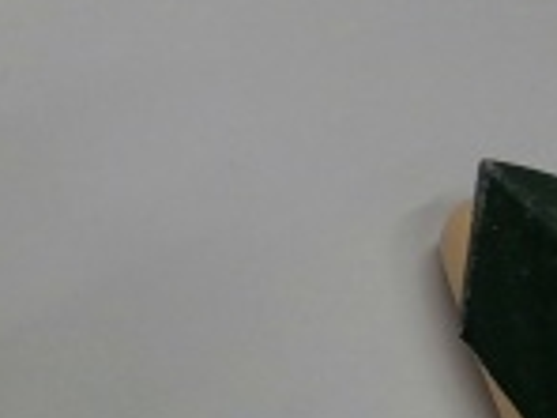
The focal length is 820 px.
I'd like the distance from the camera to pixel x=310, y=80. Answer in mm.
It's 296 millimeters away.
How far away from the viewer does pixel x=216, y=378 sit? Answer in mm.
It's 216 millimeters away.
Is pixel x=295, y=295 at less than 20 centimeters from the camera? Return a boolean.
False
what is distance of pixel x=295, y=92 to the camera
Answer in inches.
11.4 inches, roughly.
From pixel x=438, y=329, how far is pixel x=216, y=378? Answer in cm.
Best guess: 6.8 centimeters.
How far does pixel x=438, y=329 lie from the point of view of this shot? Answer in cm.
Looks like 24.5 centimeters.
